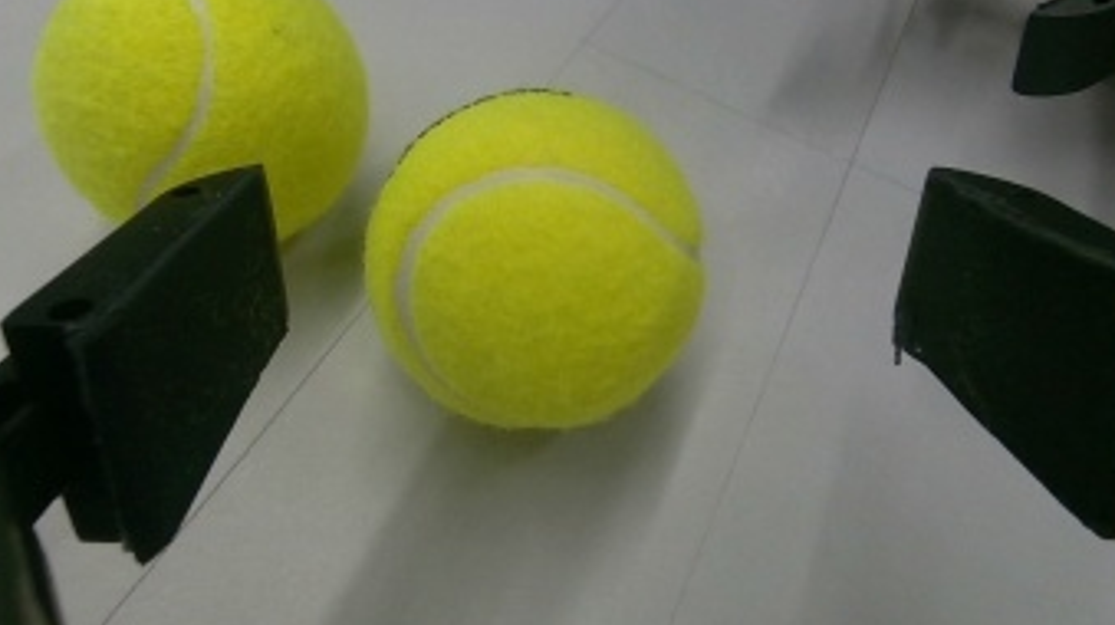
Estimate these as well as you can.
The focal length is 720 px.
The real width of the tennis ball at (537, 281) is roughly 6.0 cm.
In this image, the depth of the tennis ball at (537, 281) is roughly 11.4 cm.
